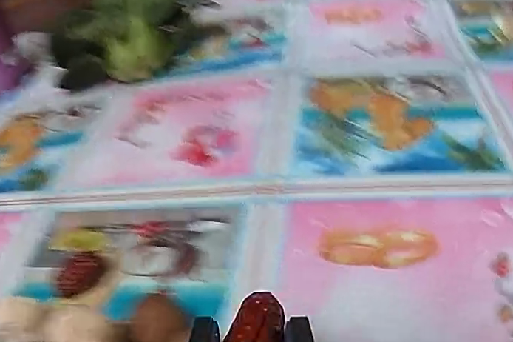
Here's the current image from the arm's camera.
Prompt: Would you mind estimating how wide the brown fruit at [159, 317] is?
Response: ~2.2 cm

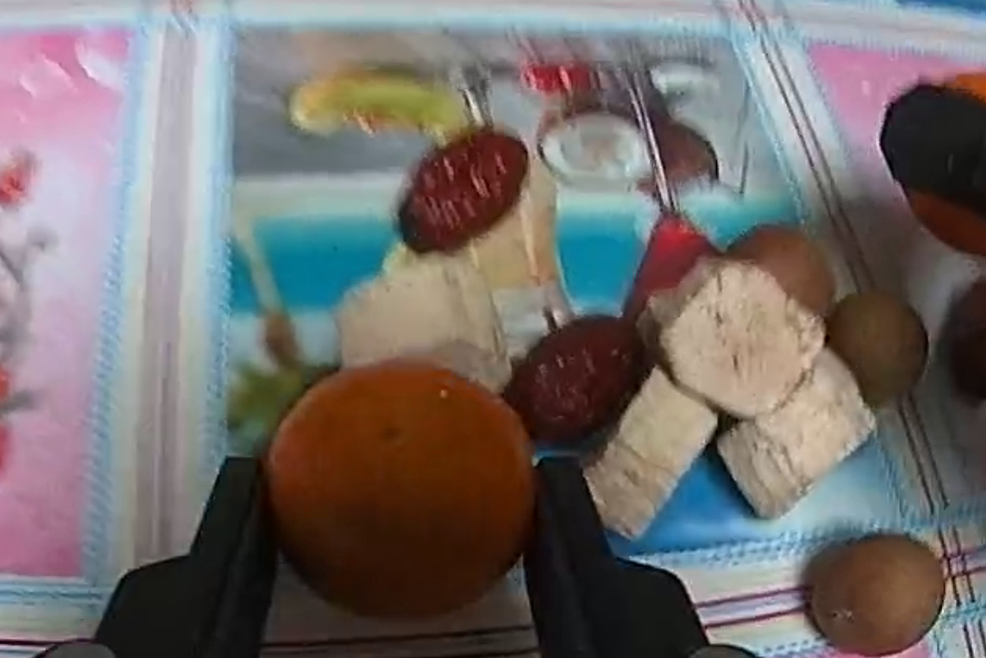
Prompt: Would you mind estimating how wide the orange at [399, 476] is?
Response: ~3.0 cm

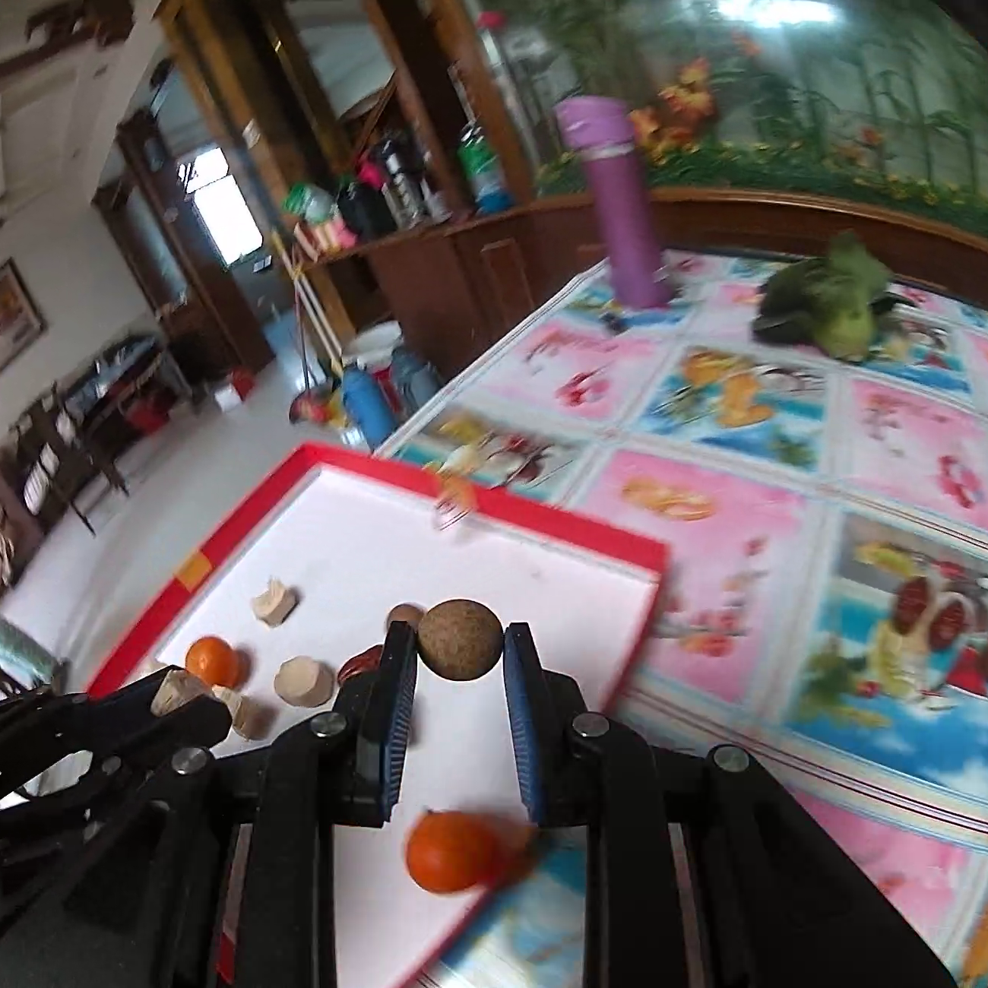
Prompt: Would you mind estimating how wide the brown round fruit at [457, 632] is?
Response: ~2.2 cm

